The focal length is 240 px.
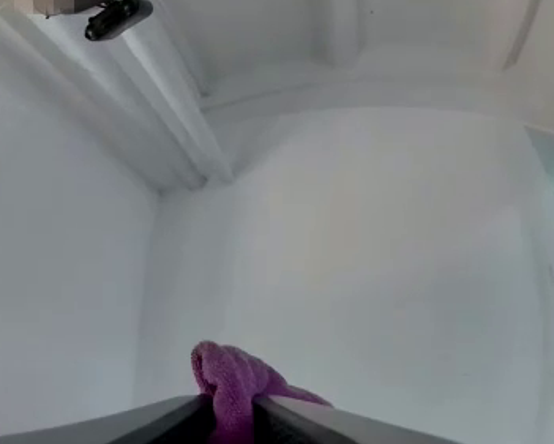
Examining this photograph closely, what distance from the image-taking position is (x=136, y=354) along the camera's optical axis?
1.03 metres

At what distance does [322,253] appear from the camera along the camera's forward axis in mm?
1122

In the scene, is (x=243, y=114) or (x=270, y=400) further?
(x=243, y=114)

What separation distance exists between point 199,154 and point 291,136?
565mm

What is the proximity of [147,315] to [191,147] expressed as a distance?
0.97 meters

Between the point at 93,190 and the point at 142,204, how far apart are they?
1.211ft

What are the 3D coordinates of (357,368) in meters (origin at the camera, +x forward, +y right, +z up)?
(0.870, 0.362, -0.591)

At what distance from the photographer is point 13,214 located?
1.795 feet

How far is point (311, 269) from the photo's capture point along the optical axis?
43.26 inches

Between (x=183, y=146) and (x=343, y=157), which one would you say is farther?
(x=343, y=157)

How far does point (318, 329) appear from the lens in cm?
97.4

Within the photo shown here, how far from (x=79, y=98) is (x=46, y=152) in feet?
0.91

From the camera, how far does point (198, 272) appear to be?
120.9 cm

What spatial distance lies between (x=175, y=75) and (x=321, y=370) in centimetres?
134.1

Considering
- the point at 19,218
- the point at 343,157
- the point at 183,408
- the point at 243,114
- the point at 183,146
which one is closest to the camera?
the point at 183,408

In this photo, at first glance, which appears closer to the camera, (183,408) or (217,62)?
(183,408)

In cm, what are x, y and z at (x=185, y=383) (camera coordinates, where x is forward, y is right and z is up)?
(95.1, -44.5, -80.1)

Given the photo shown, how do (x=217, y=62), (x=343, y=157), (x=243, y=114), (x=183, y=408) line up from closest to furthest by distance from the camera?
(x=183, y=408), (x=343, y=157), (x=243, y=114), (x=217, y=62)

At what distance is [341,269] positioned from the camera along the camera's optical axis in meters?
1.07

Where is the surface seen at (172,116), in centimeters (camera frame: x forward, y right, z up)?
(99.6, -44.2, 49.1)

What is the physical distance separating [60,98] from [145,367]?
4.654 ft

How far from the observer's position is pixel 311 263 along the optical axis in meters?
1.11

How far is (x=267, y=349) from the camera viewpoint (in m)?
0.97
